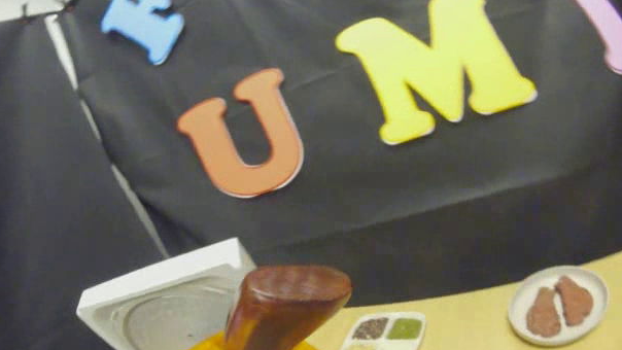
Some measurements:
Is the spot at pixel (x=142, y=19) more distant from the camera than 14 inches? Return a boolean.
true

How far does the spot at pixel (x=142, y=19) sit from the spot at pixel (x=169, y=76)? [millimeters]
229 millimeters

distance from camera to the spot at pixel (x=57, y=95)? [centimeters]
71.8 centimeters

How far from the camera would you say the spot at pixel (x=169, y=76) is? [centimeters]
79.7 centimeters

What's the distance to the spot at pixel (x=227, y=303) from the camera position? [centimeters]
29.6 centimeters

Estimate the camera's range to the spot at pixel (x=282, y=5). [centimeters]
68.9 centimeters

